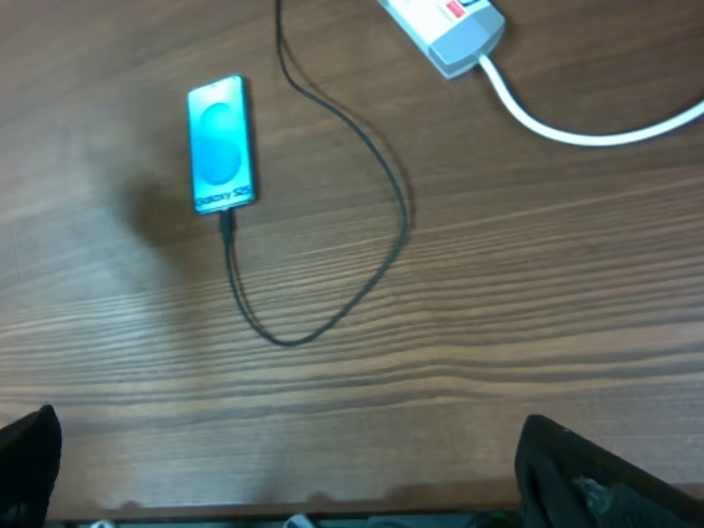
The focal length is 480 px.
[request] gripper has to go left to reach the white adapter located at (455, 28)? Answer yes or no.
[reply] No.
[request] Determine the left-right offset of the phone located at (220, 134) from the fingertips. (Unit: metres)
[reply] About 0.075 m to the left, I think.
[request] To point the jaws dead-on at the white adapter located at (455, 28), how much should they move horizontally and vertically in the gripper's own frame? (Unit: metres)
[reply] It's 0.145 m to the right and 0.086 m up.
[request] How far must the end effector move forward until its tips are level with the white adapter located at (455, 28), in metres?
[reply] 0.399 m ahead.
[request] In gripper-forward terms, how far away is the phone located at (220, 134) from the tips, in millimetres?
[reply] 442 mm.
